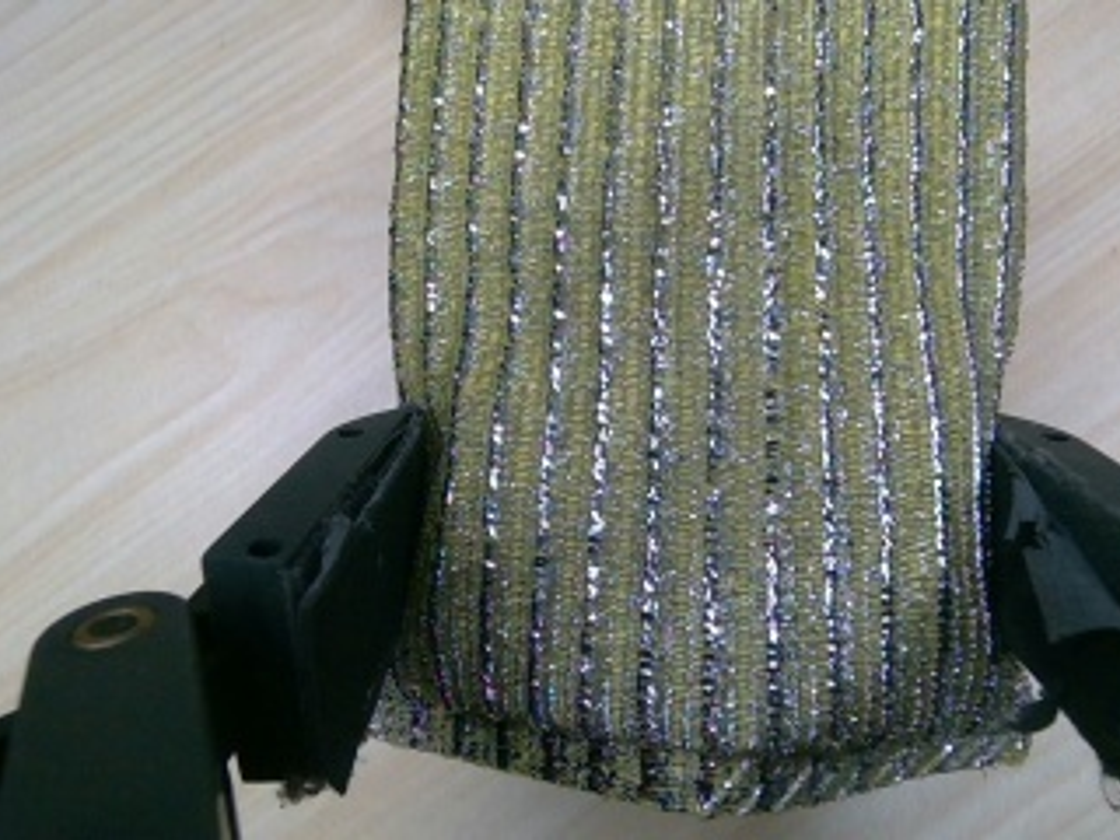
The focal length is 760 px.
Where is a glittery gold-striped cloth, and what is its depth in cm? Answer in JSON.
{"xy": [712, 183], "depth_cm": 8.7}
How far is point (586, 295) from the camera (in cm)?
8.8
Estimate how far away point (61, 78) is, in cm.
20.6
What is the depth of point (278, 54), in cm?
20.0
